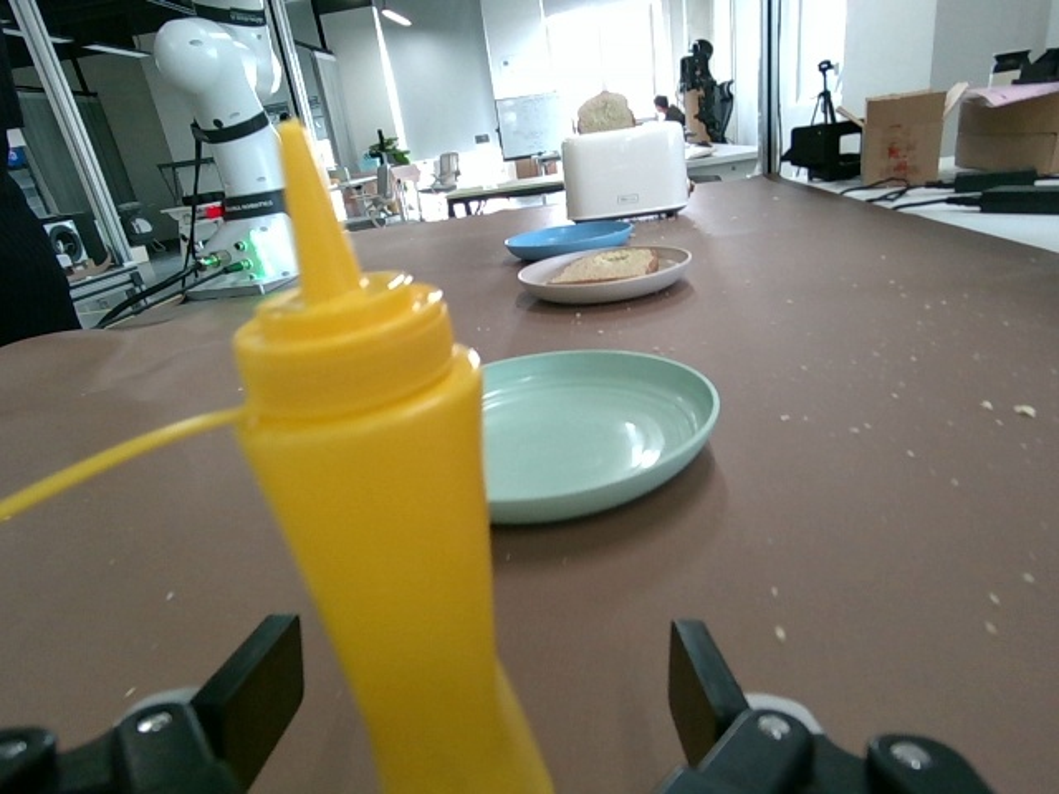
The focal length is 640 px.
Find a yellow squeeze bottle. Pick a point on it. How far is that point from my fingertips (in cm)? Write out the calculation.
Where the fingertips would meet: at (491, 633), depth ≈ 16.4 cm
Yellow squeeze bottle: at (358, 425), depth ≈ 10.2 cm
Forward = object depth - fingertip depth = 10.2 - 16.4 = -6.2 cm
Right of the fingertips ≈ -1.7 cm
Down from the fingertips ≈ -5.6 cm
Straight-line distance = √(forward² + right² + down²) = √((-6.2)² + (-1.7)² + (-5.6)²) = 8.5 cm
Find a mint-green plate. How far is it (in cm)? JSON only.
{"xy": [589, 429], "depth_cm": 38.6}
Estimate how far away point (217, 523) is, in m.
0.353
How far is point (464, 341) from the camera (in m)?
0.620
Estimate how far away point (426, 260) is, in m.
1.094
